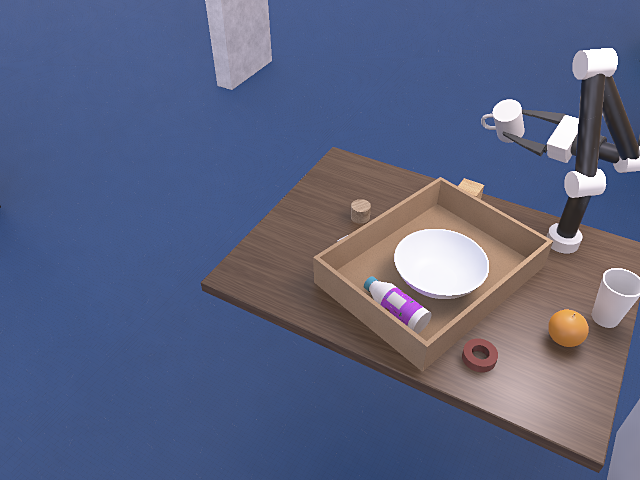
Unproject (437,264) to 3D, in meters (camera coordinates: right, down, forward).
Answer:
(0.254, 0.053, 1.241)

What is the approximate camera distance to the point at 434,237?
1251mm

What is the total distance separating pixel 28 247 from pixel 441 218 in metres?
1.767

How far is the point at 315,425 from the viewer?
5.735ft

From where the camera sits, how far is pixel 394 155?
109.64 inches

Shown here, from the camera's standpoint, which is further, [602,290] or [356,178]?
[356,178]

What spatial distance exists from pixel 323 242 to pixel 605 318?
59.5 cm

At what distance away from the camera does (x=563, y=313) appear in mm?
1070

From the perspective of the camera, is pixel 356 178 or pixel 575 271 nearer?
pixel 575 271

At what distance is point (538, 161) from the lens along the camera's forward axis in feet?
8.983

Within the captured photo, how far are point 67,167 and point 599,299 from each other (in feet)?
7.975

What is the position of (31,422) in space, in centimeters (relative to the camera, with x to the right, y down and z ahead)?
(-88.5, 56.0, 176.4)

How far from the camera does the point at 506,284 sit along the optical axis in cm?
112.6

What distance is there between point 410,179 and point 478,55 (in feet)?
7.967

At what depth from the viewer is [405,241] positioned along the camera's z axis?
1.226m

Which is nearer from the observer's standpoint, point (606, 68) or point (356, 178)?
point (606, 68)

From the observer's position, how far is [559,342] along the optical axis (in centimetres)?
106.9
